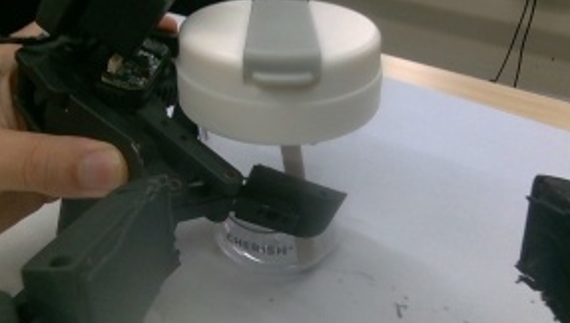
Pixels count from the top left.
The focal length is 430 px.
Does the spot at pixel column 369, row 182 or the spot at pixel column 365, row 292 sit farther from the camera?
spot at pixel column 369, row 182
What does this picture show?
A hand holds a black mechanical device beside a clear bottle with a white lid, standing on a pale surface.
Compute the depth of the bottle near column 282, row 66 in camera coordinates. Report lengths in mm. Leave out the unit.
135
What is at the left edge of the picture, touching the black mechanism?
A person's hand
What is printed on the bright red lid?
The lid isn't red; it is white with a grey part, and no printing can be seen on it.
